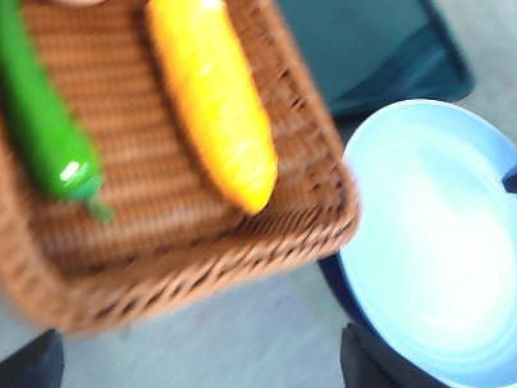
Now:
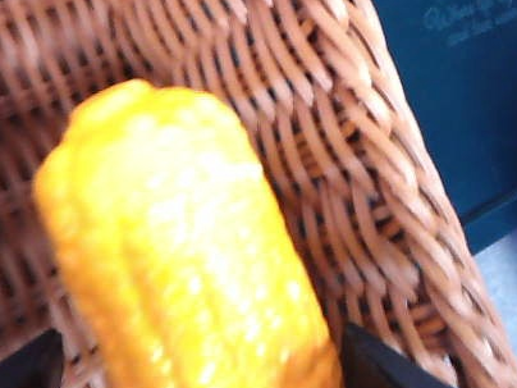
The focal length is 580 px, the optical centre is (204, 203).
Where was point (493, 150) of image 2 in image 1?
[322, 89]
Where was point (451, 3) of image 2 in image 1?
[301, 32]
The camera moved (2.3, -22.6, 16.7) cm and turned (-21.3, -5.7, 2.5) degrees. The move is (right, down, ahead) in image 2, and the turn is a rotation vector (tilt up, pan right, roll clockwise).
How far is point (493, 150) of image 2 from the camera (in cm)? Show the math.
In image 1: (322, 89)
Lens distortion: small
With the camera's turn undone = (322, 89) rotated by (21.3, 5.7, -2.5) degrees = (398, -181)
Shift in y = -181 − 150 = -331 px
Pixels from centre = -181 − 203 = -384 px
Depth = (focal length × move down − pixels from centre × move ahead) ÷ shift = (580 × (-22.6) − (-384) × 16.7) ÷ (-331) = (-13108 − (-6412.8)) ÷ (-331) = -6695.2 ÷ (-331) = 20.2 cm
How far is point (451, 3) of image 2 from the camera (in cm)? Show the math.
In image 1: (301, 32)
Lens distortion: small
With the camera's turn undone = (301, 32) rotated by (21.3, 5.7, -2.5) degrees = (375, -262)
Shift in y = -262 − 3 = -265 px
Pixels from centre = -262 − 203 = -465 px
Depth = (focal length × move down − pixels from centre × move ahead) ÷ shift = (580 × (-22.6) − (-465) × 16.7) ÷ (-265) = (-13108 − (-7765.5)) ÷ (-265) = -5342.5 ÷ (-265) = 20.2 cm
